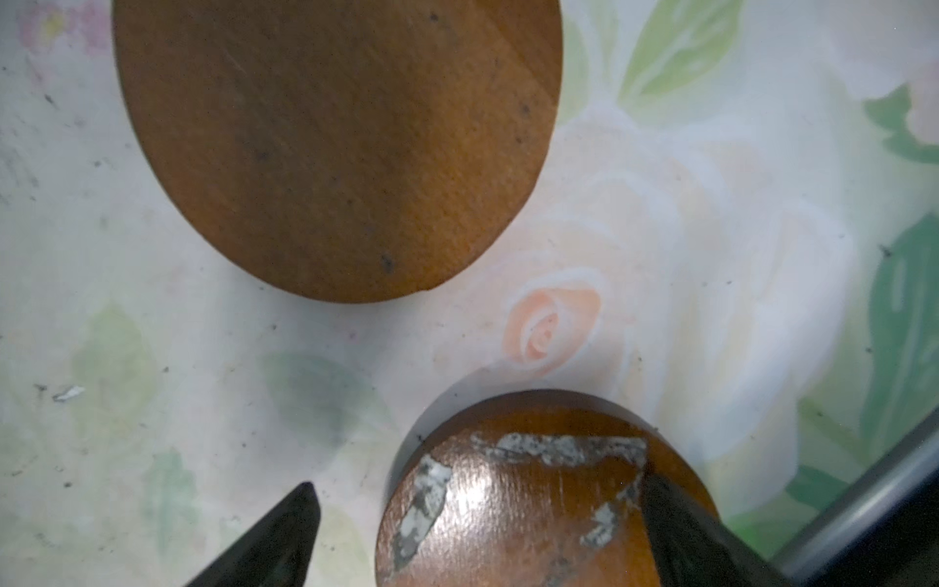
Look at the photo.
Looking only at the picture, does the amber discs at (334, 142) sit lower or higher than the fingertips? higher
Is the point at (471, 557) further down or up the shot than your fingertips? down
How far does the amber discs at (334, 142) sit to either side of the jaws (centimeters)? left by 3.5 cm
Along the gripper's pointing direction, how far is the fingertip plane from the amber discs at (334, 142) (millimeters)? 32 mm
